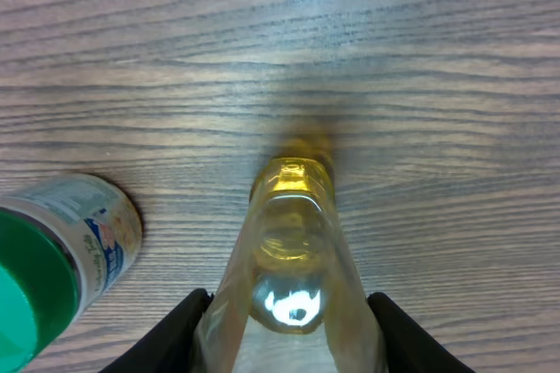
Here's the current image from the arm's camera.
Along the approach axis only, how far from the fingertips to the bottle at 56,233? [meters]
0.046 meters or so.

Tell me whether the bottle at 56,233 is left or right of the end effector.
Left, I think.

